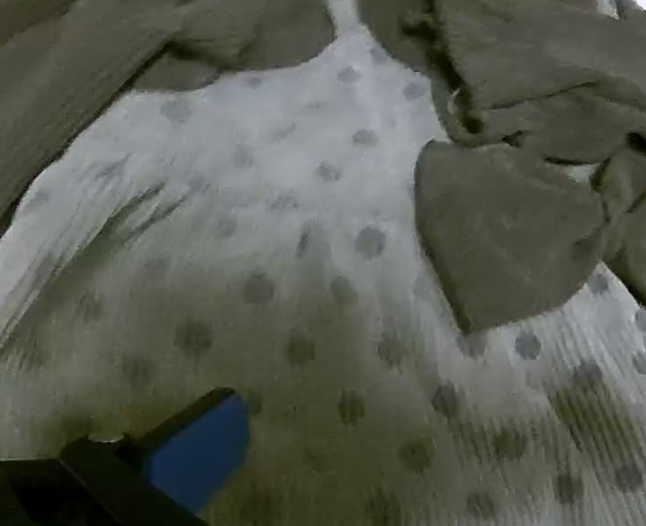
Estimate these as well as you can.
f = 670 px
<question>Need depth of the garment at (x=362, y=289) from the camera. (in millimeters) Roughly is fine. Number only.</question>
<answer>211</answer>
<question>Work out how far the spot at pixel (x=13, y=78) is from the camera's viewpoint. (in millimeters) Roughly is fine. Number only.</question>
<answer>190</answer>
